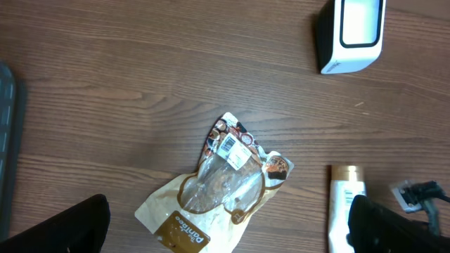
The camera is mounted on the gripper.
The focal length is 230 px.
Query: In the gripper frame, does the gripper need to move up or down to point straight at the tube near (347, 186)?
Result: down
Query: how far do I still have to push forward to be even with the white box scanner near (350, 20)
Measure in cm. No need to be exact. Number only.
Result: 33
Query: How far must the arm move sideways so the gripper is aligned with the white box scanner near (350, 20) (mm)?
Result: right: 197
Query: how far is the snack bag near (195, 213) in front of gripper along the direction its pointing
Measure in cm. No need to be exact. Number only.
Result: 18
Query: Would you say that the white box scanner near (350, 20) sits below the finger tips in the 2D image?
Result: no
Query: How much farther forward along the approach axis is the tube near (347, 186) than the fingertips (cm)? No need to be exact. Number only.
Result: 22
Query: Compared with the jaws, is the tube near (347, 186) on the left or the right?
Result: right
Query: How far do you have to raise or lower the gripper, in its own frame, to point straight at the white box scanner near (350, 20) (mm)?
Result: up: 66
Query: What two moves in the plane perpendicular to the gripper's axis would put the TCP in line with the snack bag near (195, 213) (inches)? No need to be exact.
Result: left: 2 and down: 8
